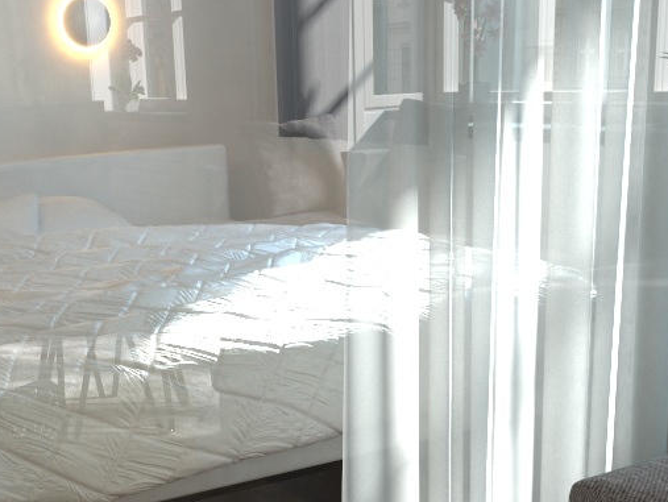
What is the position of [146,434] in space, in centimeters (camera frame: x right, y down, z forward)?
(-28, 27, 173)

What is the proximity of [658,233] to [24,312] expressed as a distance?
122cm

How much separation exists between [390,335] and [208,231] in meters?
0.39

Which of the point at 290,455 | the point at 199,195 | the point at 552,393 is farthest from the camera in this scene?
the point at 552,393

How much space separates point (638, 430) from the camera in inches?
90.6

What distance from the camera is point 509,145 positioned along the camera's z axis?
2.03 m

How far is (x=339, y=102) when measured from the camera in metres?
1.84

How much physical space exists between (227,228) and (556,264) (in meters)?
0.66

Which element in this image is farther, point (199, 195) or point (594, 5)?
point (594, 5)

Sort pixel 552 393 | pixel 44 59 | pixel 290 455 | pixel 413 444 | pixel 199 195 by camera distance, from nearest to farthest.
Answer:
1. pixel 44 59
2. pixel 199 195
3. pixel 290 455
4. pixel 413 444
5. pixel 552 393

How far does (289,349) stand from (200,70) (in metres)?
0.45

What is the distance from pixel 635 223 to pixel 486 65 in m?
0.46

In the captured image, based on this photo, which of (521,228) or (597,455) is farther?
(597,455)

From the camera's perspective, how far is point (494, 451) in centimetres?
211

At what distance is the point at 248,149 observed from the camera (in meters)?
1.76

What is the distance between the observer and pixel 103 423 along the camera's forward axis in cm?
168

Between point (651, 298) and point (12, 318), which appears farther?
point (651, 298)

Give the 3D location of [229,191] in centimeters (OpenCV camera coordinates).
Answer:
(-16, -9, 176)

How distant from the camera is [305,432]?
1881 mm

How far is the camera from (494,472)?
2.11 metres

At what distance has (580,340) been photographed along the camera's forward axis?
2.18m

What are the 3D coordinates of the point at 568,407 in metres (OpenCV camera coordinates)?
(0.43, 0.29, 2.19)

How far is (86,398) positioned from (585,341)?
3.20 feet
